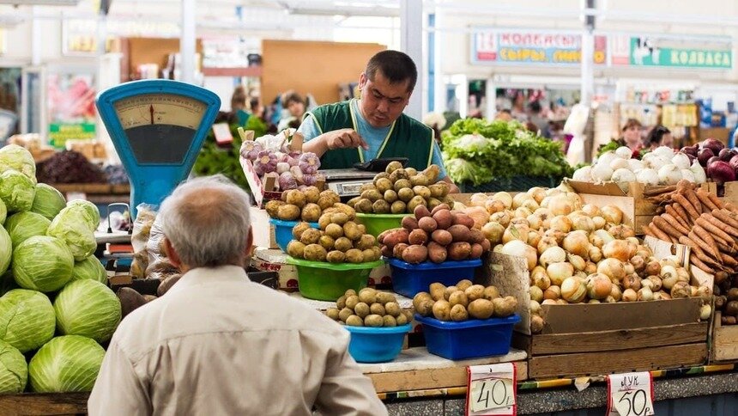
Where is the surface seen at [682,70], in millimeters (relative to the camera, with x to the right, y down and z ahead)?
(5727, -2515, 17844)

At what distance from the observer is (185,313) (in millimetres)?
1888

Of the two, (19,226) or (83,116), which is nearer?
(19,226)

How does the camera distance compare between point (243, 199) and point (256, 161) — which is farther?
point (256, 161)

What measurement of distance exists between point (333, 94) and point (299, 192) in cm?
800

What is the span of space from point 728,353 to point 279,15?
17.1 metres

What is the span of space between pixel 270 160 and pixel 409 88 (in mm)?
826

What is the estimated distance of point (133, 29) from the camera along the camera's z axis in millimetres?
18984

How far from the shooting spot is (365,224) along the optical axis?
142 inches

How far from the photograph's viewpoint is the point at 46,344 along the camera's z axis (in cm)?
281

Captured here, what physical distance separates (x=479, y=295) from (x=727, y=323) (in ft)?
3.77

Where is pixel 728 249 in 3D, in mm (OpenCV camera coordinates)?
(1408, 163, 3822)

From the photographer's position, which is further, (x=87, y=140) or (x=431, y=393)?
(x=87, y=140)

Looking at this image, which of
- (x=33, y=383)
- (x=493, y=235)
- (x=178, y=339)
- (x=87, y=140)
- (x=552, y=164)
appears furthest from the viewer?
(x=87, y=140)

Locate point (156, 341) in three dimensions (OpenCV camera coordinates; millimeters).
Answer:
(-403, 254, 1856)

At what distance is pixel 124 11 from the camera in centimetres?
1980

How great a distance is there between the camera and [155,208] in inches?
151

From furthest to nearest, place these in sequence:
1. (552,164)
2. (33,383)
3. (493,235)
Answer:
(552,164) > (493,235) > (33,383)

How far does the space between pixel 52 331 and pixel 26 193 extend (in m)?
0.51

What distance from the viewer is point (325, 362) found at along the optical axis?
1.98 meters

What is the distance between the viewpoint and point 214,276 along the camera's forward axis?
1948mm

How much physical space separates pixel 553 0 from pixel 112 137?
49.6 ft

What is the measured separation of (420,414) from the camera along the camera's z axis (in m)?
3.15
